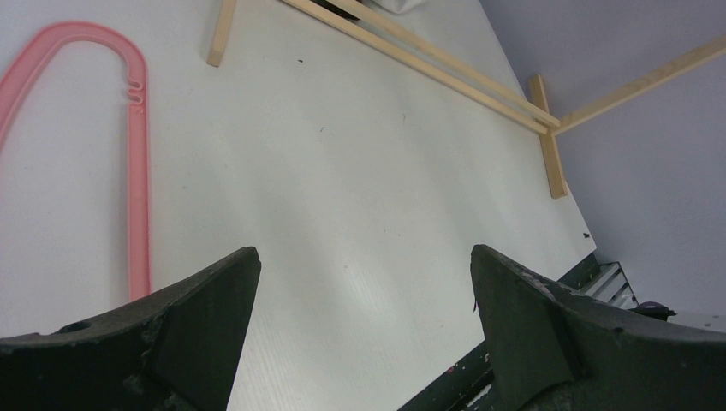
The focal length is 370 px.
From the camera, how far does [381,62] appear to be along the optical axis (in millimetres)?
521

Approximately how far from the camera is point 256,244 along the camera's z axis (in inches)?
13.38

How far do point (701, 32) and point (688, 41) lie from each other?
0.64 inches

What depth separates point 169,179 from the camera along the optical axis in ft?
1.04

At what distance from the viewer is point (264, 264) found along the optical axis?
338mm

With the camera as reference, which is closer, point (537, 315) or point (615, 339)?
point (615, 339)

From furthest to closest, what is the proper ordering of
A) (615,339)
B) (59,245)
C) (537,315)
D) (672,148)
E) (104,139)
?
(672,148) > (104,139) > (59,245) > (537,315) > (615,339)

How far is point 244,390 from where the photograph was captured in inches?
11.65

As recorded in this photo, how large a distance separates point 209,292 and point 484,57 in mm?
723

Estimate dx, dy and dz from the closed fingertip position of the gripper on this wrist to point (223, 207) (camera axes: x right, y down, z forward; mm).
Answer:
(-129, -18, 185)

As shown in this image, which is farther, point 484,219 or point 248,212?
point 484,219

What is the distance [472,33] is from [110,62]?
1.994 ft

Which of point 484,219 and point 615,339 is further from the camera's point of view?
point 484,219

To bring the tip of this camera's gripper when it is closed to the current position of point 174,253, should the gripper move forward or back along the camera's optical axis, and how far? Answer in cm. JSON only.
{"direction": "forward", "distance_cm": 15.0}

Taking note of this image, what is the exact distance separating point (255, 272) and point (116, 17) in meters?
0.34

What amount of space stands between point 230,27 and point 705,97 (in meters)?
0.70

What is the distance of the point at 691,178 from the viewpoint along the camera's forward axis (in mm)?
615

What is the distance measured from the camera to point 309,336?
0.34m

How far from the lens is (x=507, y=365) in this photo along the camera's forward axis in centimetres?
11.1

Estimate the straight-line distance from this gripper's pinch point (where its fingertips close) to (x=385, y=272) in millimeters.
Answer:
267

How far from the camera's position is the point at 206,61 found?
0.37 m

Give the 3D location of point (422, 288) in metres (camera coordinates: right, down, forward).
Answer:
(0.063, 0.096, 0.432)

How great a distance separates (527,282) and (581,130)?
2.431 feet

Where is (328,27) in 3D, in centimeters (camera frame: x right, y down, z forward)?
(-5.3, -23.6, 48.5)

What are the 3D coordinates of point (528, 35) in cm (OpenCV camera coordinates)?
(32.7, -35.1, 75.1)

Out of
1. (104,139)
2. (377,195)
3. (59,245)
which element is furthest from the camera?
(377,195)

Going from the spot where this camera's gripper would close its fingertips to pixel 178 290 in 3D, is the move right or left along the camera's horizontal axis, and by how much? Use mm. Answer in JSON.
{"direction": "left", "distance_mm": 48}
